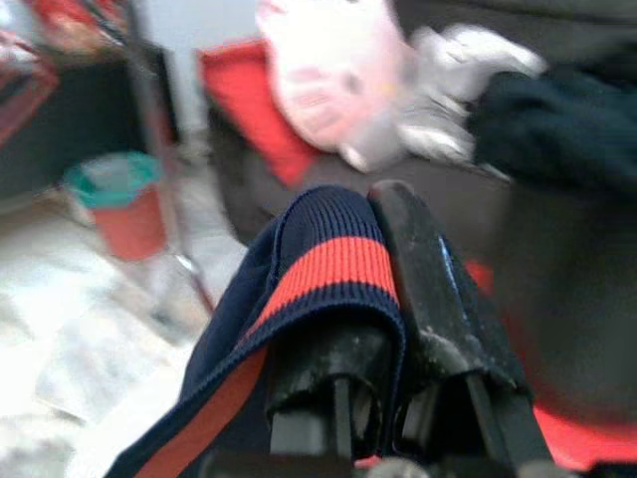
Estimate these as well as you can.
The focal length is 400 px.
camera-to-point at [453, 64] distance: 89 cm.
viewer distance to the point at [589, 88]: 33 cm.
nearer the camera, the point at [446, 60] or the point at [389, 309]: The point at [389, 309].
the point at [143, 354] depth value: 100 cm.
